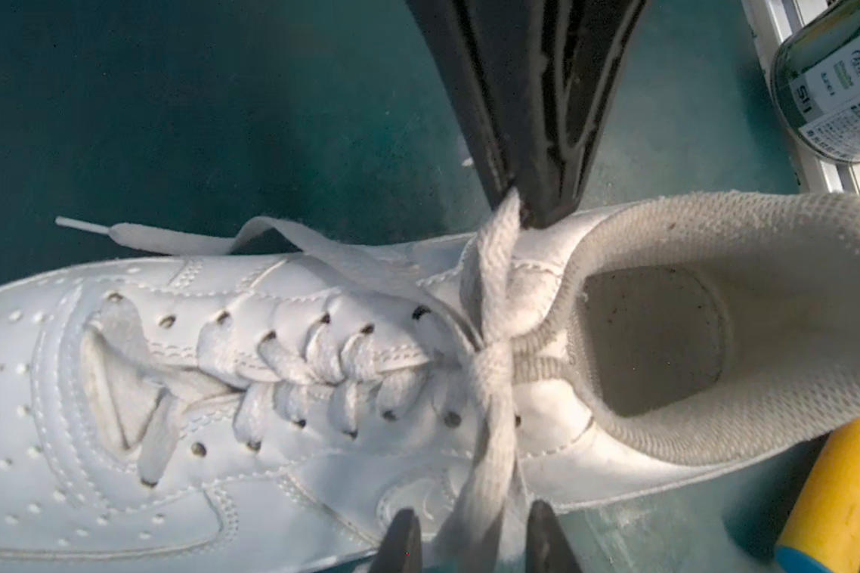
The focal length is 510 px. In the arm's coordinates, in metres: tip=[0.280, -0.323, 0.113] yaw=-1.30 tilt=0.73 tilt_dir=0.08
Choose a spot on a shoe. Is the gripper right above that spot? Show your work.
Shoe: pixel (162, 428)
Going straight down, the gripper lands at: (465, 523)
Offset right in the image ≈ -0.067 m
Offset up in the image ≈ 0.016 m
Image right, in the arm's axes = (cos(yaw), sin(yaw)) = (cos(-1.30), sin(-1.30)) = (0.267, -0.964)
Image up, in the arm's axes = (-sin(yaw), cos(yaw)) = (0.964, 0.267)
Move = offset right * image right + offset up * image up = -0.067 * (0.267, -0.964) + 0.016 * (0.964, 0.267) = (-0.002, 0.069) m
New position = tip + move = (0.280, -0.323) + (-0.002, 0.069) = (0.278, -0.254) m
Length of the move = sqrt((-0.002)^2 + 0.069^2) = 0.069 m
Lined up (within 0.02 m)? 0.069 >= 0.02, so no
